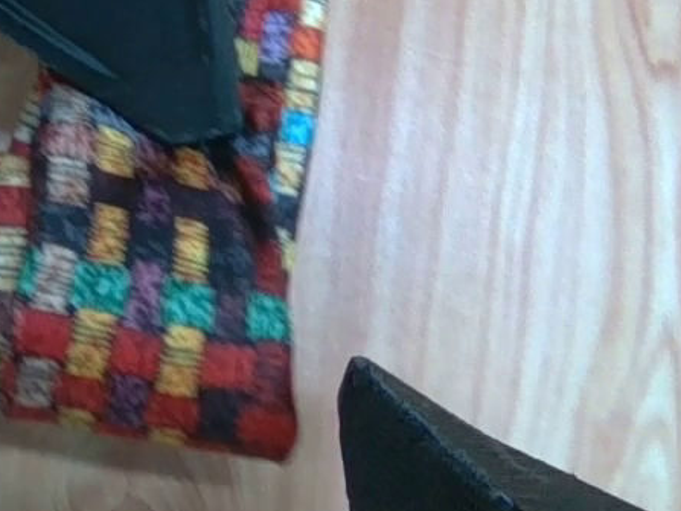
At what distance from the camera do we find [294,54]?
16.4cm

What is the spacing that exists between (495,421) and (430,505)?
0.06 metres

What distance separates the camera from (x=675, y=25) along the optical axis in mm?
194

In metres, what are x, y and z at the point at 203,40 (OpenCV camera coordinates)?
(-0.019, -0.030, 0.139)

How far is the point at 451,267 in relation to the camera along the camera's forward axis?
0.18m

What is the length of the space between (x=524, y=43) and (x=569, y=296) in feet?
0.15

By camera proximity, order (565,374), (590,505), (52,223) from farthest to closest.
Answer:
(565,374) > (52,223) > (590,505)

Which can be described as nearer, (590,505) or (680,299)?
(590,505)

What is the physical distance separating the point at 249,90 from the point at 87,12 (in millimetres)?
34

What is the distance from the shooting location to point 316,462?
0.17 metres

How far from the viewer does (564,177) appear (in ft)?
0.61

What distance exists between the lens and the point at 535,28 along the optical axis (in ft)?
0.61

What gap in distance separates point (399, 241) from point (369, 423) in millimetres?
46

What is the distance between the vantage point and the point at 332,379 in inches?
6.69

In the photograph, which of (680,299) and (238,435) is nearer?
(238,435)

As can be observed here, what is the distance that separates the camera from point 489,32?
185 mm

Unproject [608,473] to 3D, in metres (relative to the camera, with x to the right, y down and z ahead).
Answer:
(0.043, 0.037, 0.180)

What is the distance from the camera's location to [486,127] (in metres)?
0.18

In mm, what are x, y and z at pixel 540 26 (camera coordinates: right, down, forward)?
(34, -40, 188)

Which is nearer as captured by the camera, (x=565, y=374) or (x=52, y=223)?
(x=52, y=223)

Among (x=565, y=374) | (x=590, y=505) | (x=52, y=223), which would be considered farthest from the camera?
(x=565, y=374)

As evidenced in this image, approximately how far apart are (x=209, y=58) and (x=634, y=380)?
3.67 inches

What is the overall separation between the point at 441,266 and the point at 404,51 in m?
0.04
